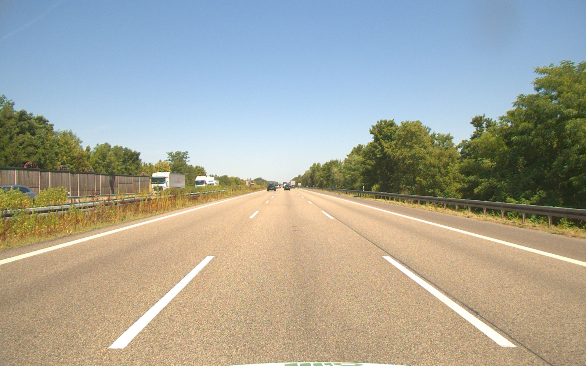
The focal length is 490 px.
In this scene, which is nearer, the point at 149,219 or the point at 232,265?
the point at 232,265

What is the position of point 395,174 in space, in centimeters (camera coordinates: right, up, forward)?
(1086, 64, 5484)

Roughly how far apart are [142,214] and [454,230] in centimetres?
1419

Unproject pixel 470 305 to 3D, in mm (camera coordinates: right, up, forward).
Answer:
(2208, -1529, 6305)

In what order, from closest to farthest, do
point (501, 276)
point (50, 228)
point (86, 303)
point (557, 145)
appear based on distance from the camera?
point (86, 303) < point (501, 276) < point (50, 228) < point (557, 145)

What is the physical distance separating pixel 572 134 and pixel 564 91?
7.44 feet

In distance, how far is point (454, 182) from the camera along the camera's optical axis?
46.4 metres

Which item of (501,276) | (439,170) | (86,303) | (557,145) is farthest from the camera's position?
(439,170)

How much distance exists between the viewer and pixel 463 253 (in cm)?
1116

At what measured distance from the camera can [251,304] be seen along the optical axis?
6241mm

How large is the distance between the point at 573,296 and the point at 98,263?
26.9 feet

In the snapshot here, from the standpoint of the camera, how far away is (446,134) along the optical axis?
54.6m

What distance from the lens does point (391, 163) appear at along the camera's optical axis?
2331 inches

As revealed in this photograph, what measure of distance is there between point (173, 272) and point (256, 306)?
2.92m

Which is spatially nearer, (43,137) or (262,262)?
(262,262)

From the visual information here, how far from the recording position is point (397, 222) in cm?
2023

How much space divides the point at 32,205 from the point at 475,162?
3110 centimetres

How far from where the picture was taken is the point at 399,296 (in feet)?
22.5

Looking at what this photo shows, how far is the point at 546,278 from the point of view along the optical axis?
8169 mm

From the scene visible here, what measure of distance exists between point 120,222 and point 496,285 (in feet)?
51.1

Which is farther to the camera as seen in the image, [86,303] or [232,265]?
[232,265]

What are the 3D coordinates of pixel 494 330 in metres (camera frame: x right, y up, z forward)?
(2.08, -1.52, 5.23)

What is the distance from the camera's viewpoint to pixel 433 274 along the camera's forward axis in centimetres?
845
